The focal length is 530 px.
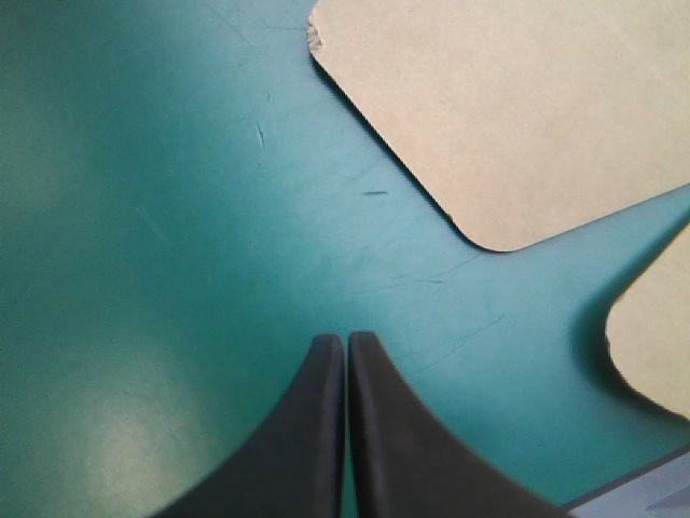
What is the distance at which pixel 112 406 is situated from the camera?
19.4cm

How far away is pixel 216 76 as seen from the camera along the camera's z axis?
0.216 meters

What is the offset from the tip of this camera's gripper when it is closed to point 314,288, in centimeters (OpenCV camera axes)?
(-1.1, -1.0, 7.9)

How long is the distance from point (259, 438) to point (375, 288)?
0.410ft

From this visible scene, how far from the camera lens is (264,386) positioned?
0.635ft

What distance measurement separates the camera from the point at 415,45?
21.7cm

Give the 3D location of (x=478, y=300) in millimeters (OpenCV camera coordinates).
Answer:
(51, 25, 197)

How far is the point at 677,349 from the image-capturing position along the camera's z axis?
19.2cm

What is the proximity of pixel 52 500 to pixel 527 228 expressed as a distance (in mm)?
197

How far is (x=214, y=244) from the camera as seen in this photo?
20.4cm

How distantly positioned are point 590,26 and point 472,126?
6.4cm

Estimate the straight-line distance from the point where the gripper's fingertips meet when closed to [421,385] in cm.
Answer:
8.1

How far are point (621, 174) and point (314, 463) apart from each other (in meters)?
0.182

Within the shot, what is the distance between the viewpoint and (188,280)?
0.660 ft

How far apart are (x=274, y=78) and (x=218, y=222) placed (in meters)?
0.063

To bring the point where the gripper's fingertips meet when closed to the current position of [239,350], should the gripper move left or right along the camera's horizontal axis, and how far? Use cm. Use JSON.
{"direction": "left", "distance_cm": 3.9}

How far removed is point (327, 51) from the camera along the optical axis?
217 mm

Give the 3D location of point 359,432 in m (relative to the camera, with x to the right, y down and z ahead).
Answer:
(0.003, 0.033, 0.090)

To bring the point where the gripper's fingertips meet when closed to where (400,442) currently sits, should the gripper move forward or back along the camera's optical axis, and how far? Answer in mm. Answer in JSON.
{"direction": "back", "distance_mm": 46}

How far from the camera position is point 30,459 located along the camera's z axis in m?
0.191

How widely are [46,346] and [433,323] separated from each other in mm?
143

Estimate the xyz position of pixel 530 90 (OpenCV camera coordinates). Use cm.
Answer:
(7.5, -5.6, 21.2)
